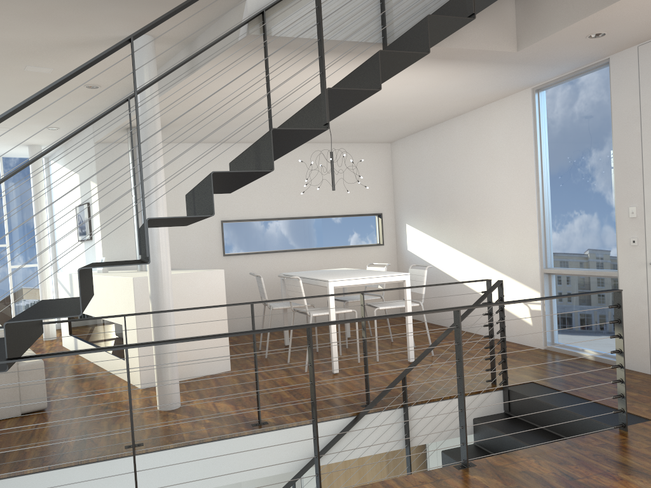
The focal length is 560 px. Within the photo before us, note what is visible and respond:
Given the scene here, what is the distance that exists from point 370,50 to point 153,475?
2.77m

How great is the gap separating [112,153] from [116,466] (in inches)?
157

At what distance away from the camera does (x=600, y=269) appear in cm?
422

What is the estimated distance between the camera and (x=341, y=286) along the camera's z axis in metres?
4.38

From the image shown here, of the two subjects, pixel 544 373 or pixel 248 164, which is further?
pixel 544 373

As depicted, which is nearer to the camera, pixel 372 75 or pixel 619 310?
pixel 372 75

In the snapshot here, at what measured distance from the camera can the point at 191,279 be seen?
4485mm

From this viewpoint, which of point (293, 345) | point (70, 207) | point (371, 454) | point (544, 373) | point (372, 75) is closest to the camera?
point (372, 75)

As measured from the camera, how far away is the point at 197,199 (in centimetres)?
256

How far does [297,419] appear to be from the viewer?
10.9ft

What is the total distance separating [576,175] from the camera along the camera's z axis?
4.38 metres

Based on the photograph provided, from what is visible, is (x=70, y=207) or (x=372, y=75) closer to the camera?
(x=372, y=75)

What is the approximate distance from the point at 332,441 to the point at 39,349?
14.5 feet

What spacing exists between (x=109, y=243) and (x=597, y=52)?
4856 millimetres

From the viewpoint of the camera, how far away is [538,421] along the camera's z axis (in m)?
3.42

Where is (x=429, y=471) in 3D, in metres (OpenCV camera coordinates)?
(0.46, 0.93, 2.48)

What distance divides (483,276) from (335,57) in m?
2.80

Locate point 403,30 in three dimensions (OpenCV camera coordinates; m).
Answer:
(0.47, -1.39, 3.43)

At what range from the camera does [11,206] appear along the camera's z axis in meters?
7.67

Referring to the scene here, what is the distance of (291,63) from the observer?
3.66 meters

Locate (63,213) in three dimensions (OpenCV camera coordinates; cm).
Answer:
(-340, -59, 733)

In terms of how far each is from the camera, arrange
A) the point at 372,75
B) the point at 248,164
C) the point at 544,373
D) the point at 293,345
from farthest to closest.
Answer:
the point at 293,345 > the point at 544,373 > the point at 248,164 > the point at 372,75

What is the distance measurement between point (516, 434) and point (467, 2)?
2374mm
